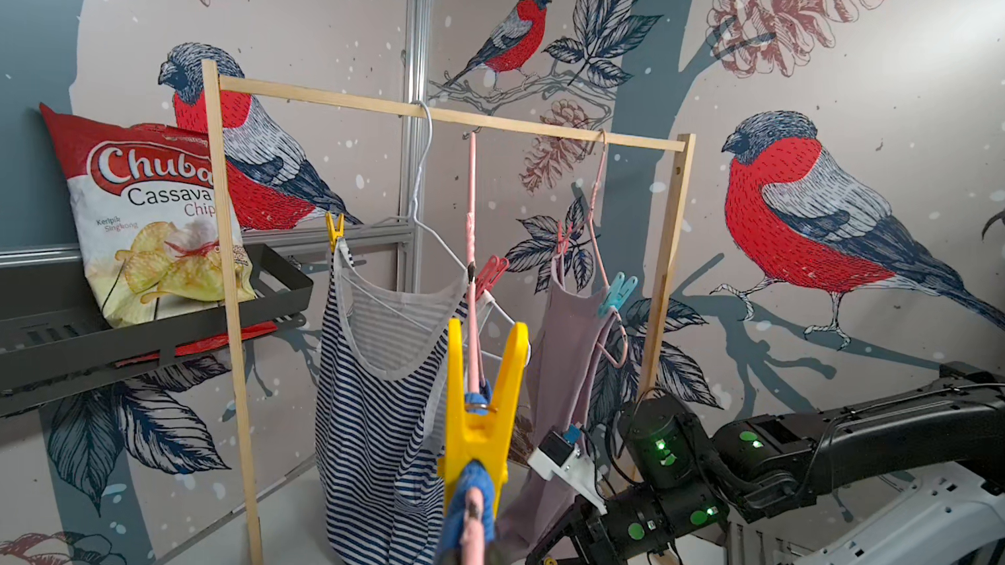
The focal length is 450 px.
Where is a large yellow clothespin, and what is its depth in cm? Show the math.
Pixel: (465, 439)
Edge pixels: (446, 414), (514, 419)
Size in pixels = √((514 − 446)² + (419 − 414)²) = 68 px
True size ≈ 1.7 cm
Distance = focal length × true size ÷ size in pixels = 450 × 1.7 ÷ 68 = 11.2 cm
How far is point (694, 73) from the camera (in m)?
0.705
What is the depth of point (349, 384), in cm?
63.5
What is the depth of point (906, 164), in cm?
60.8
